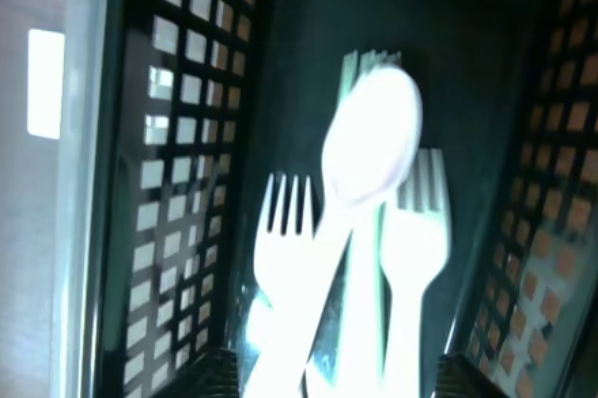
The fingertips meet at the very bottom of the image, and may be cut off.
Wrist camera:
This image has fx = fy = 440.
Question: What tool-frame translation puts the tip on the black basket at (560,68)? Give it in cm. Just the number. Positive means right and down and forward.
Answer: +7.2, -5.8, +7.6

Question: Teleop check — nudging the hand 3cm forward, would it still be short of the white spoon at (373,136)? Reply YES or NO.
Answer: YES

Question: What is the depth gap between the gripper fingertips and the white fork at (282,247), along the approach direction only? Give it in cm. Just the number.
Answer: 8.2

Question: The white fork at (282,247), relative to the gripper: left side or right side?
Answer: left

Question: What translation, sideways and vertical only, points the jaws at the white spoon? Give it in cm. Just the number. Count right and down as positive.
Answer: +1.3, -3.5

